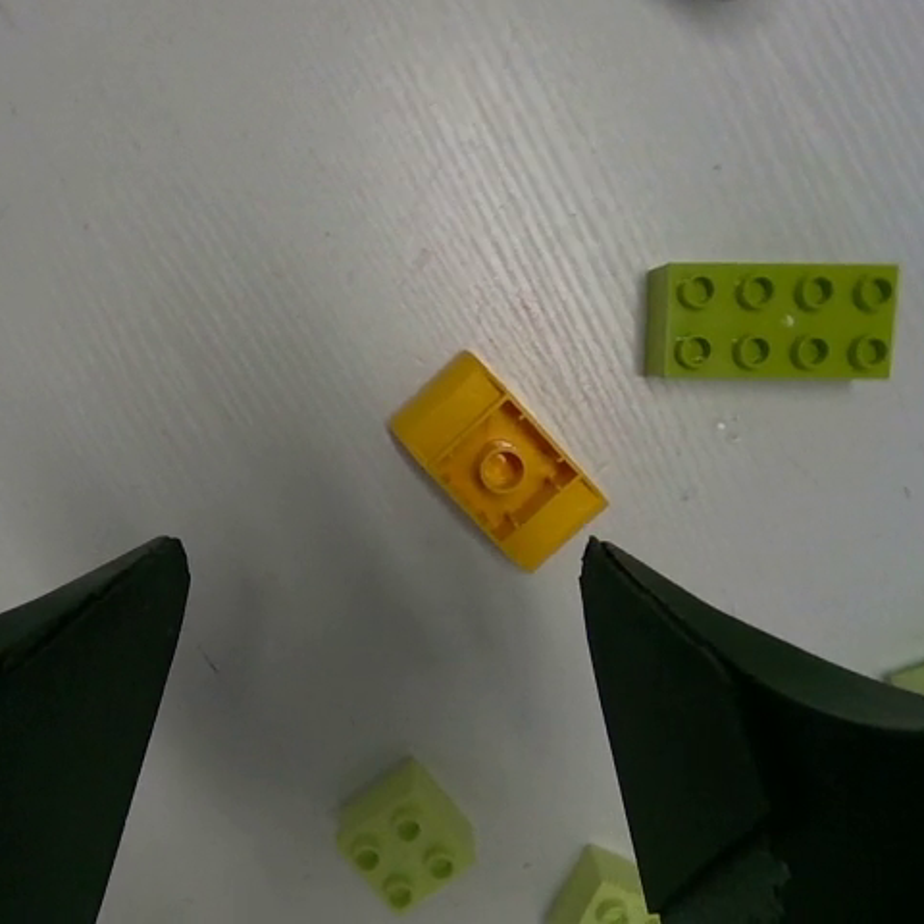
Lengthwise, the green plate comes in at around 2.6 in.
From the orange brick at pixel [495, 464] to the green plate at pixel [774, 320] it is 3.4 in.
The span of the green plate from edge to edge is 1.2 in.
